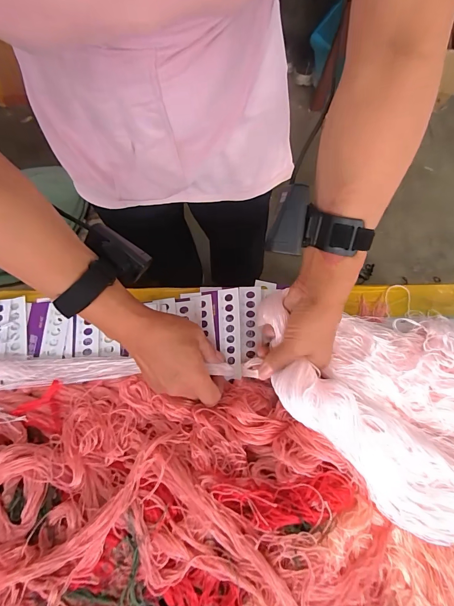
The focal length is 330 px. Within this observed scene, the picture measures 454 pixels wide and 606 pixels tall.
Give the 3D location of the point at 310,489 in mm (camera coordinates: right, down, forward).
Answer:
(81, 178, 331)

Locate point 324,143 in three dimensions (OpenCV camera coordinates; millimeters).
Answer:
(95, -156, 305)

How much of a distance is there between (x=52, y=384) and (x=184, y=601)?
0.260 meters

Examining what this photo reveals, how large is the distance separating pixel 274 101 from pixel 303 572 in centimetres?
54.1

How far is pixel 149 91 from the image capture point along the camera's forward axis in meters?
0.315

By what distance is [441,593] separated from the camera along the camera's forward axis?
363 mm

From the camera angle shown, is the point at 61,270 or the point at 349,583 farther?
the point at 349,583

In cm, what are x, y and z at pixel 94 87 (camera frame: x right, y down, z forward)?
(-13.6, -22.2, 32.3)

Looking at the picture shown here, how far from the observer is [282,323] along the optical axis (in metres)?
0.365

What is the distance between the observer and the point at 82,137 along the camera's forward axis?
396 millimetres

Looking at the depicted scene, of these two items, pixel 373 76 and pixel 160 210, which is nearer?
pixel 373 76

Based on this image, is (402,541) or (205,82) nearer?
(205,82)

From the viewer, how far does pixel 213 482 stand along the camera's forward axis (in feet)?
1.158

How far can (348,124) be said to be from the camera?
0.887ft

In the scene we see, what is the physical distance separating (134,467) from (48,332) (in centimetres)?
20.7

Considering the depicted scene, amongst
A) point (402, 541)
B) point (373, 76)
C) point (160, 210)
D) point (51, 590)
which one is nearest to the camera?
point (373, 76)

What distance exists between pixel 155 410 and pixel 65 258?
0.669ft

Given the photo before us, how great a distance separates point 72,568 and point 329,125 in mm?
492

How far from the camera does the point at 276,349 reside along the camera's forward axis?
1.182 ft

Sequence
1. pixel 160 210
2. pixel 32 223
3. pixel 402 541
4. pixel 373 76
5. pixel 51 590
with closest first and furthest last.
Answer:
pixel 373 76 < pixel 32 223 < pixel 51 590 < pixel 402 541 < pixel 160 210

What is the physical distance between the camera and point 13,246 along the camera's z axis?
27.1cm

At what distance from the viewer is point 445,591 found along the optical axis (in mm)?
362

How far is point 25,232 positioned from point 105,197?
0.235m
